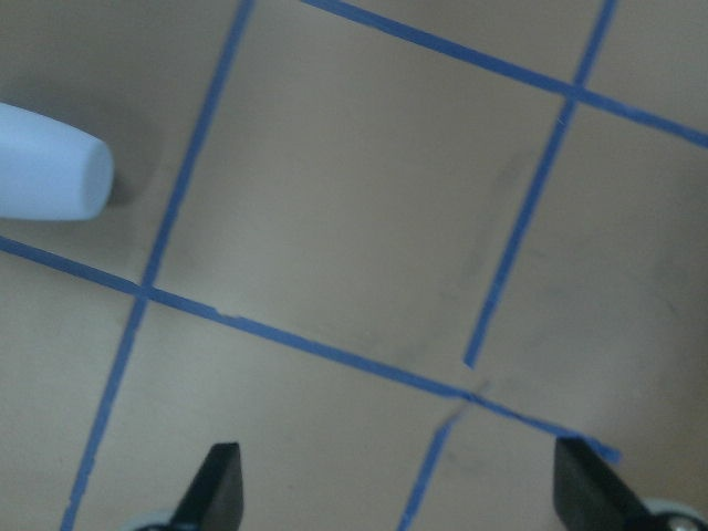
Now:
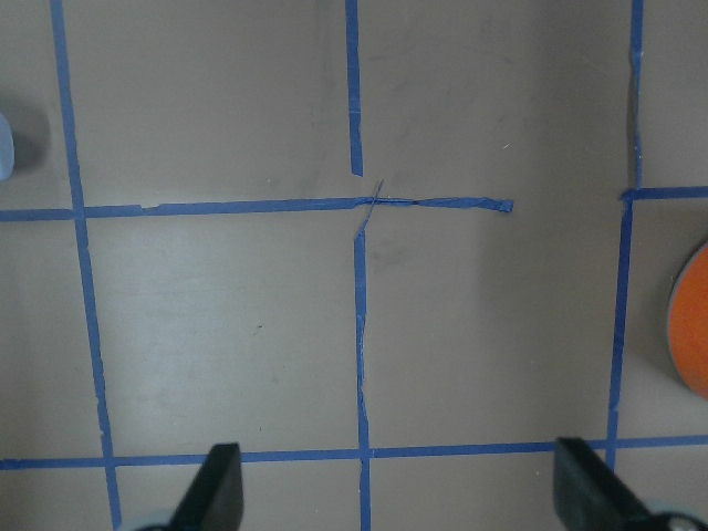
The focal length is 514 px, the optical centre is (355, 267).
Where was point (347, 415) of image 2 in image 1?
out of view
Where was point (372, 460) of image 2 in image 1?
out of view
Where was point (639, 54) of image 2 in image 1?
out of view
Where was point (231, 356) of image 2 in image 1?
hidden
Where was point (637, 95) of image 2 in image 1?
out of view
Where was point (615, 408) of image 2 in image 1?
out of view
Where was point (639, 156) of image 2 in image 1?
out of view
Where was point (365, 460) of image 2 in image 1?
out of view
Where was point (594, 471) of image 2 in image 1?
on the gripper
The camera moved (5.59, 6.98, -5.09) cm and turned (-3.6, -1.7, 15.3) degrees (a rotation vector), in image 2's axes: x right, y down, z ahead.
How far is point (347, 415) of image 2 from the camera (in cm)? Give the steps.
Match in image 1: out of view, so can't triangulate
Depth ~ 48.9 cm
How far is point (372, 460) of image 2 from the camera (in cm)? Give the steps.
Match in image 1: out of view, so can't triangulate
Depth ~ 49.8 cm
